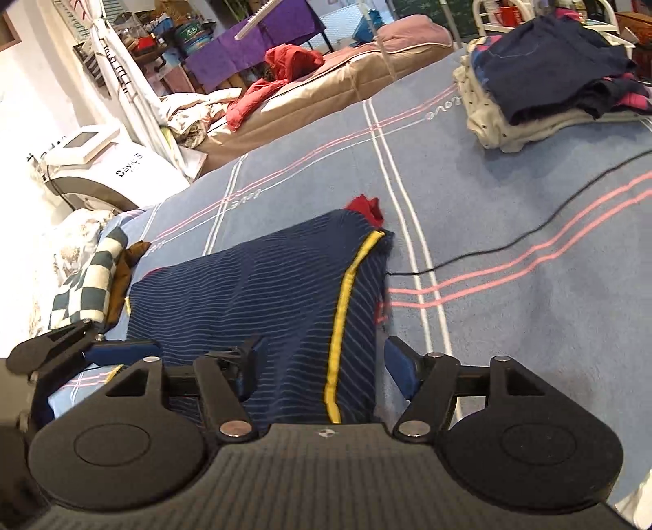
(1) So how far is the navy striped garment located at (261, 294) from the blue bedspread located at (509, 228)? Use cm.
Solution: Somewhere around 22.2 cm.
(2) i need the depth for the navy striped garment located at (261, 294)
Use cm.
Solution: It's 26.9 cm away.
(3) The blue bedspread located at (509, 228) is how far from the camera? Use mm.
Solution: It's 215 mm away.
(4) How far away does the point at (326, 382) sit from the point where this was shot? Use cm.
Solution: 18.7 cm.
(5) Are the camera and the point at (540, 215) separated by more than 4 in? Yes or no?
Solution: Yes
